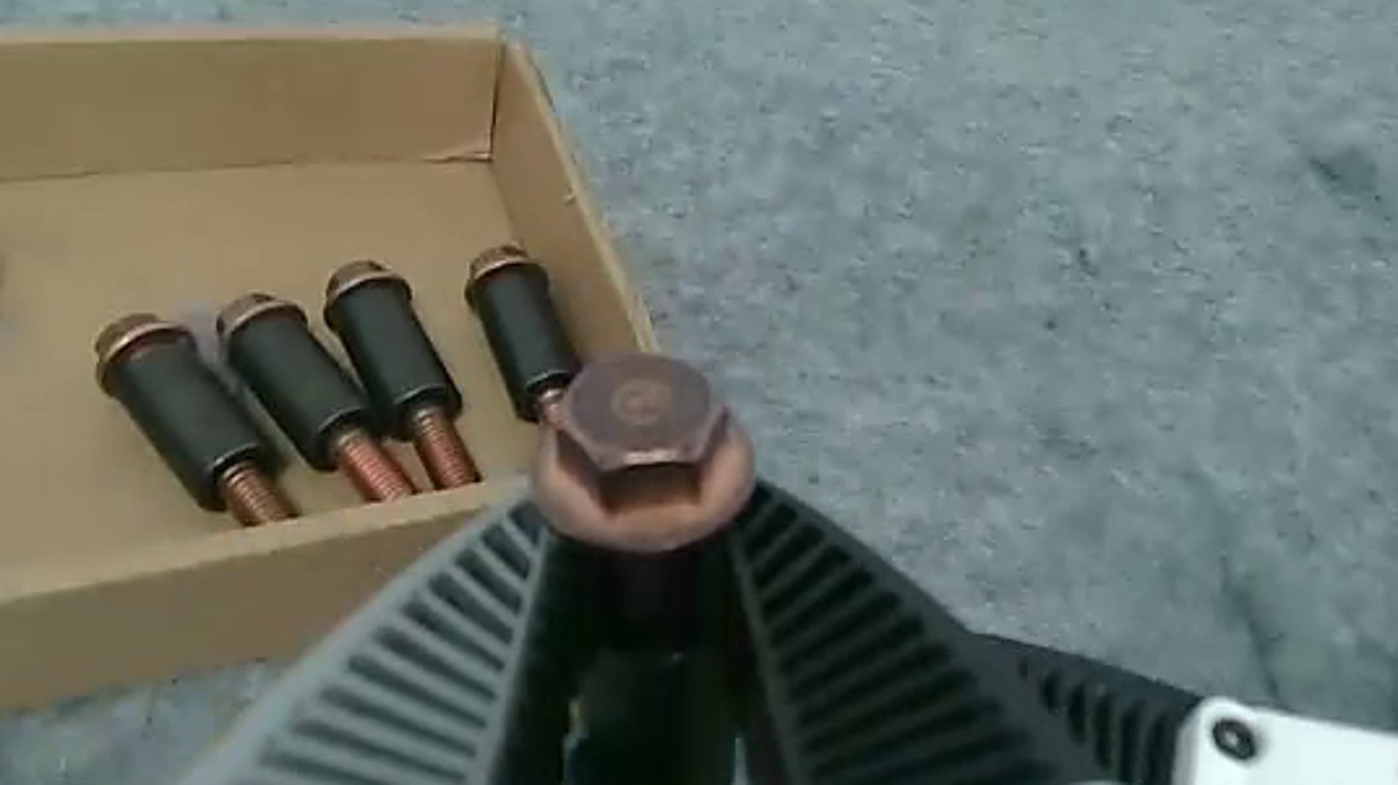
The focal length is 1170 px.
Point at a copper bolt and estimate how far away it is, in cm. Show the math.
Position in the image: (645, 447)
Edges: (554, 522), (717, 400)
Apparent span = √((717 - 554)² + (522 - 400)²) = 204 px
Real span ≈ 2.0 cm
Depth = focal length × real span / apparent span = 1170 × 2.0 / 204 = 11.5 cm
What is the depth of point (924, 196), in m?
0.415
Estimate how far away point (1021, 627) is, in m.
0.302
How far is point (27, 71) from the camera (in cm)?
30.8
